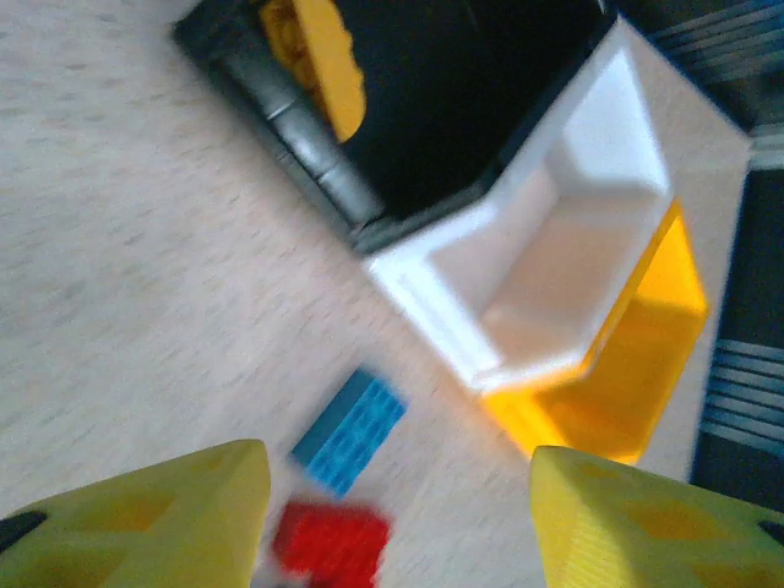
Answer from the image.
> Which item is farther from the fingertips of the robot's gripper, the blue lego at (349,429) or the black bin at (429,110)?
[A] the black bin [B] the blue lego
A
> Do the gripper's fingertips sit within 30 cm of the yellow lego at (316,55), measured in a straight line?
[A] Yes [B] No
A
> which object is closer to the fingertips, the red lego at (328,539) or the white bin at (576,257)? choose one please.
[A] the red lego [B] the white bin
A
